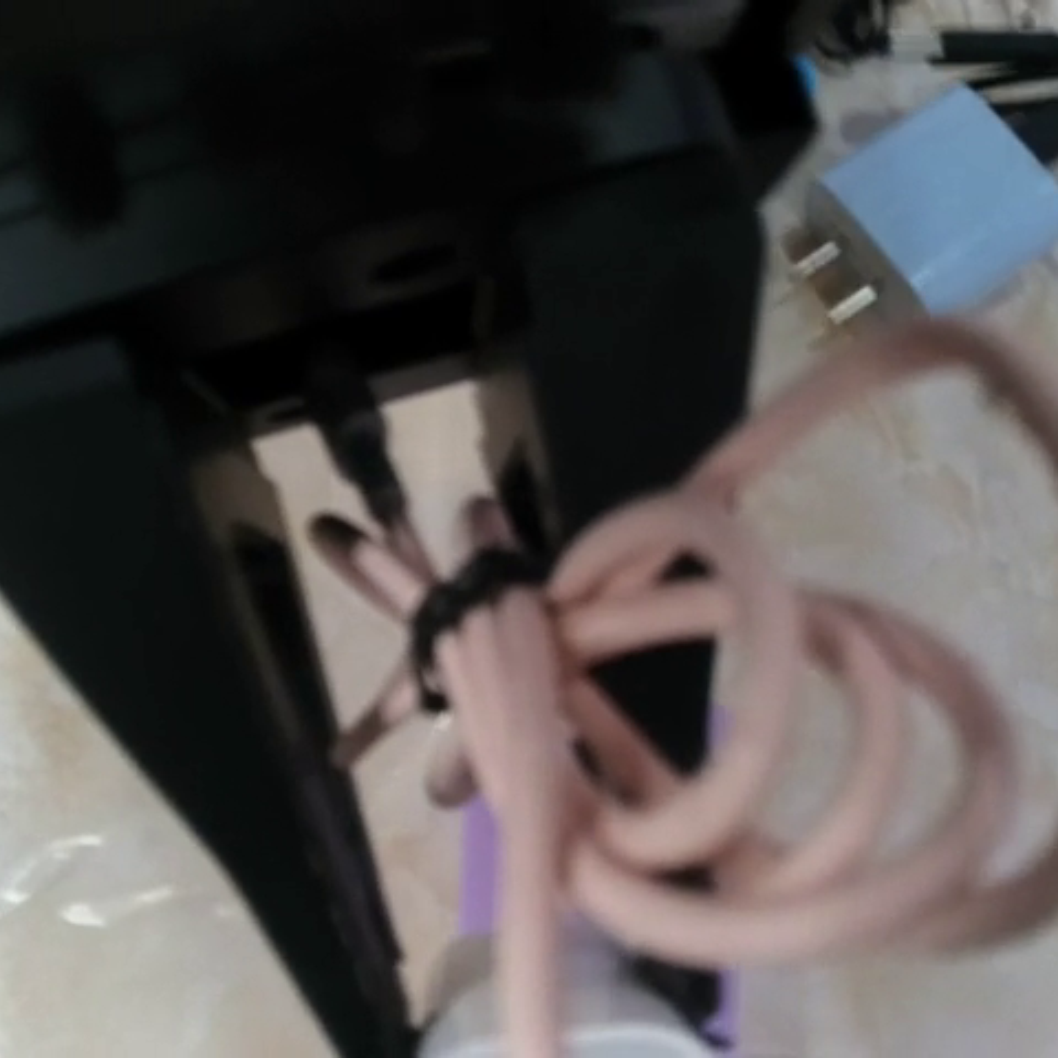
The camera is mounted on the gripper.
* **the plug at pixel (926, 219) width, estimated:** 0.056 m
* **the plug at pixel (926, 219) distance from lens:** 0.225 m
